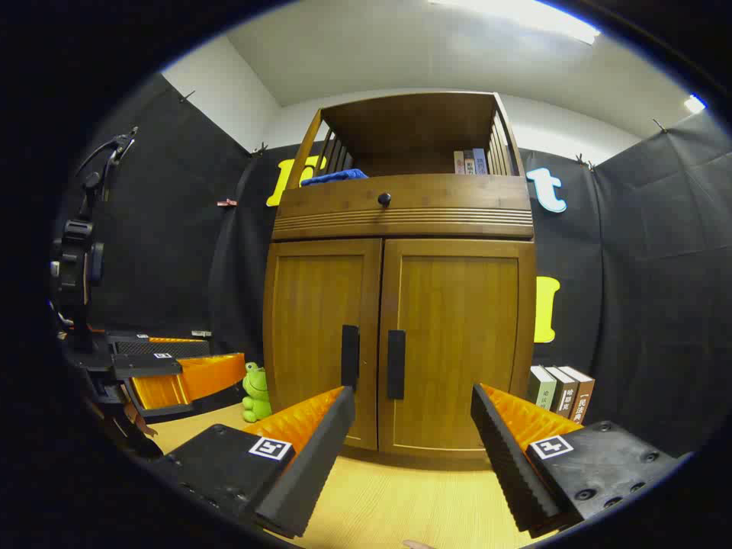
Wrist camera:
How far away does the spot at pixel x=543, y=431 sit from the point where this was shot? The depth is 6.3 centimetres.
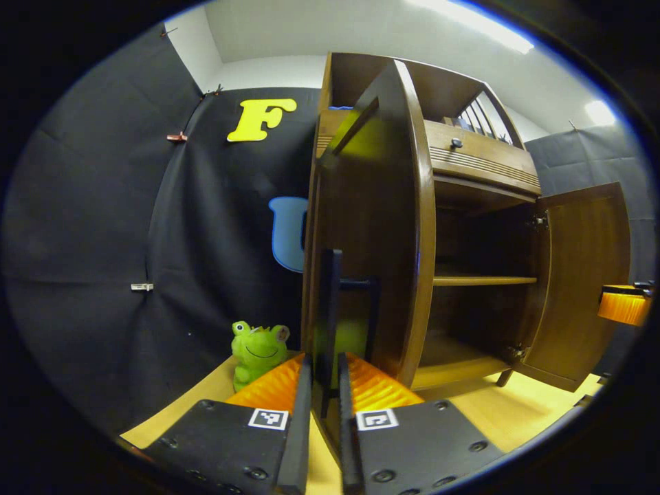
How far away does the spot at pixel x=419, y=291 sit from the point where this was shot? The depth is 11.2 centimetres.
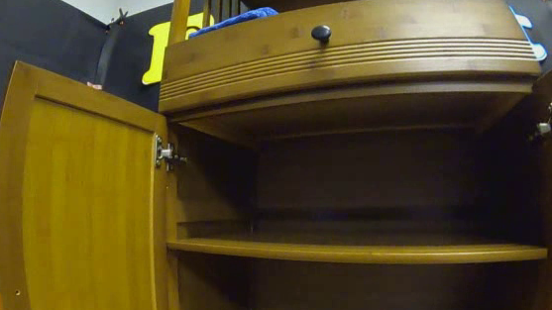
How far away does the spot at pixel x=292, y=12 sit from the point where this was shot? The depth is 44.6 centimetres.
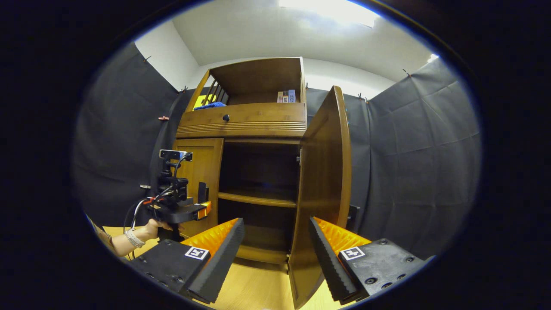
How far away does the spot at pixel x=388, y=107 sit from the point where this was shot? The depth is 75.9 centimetres.
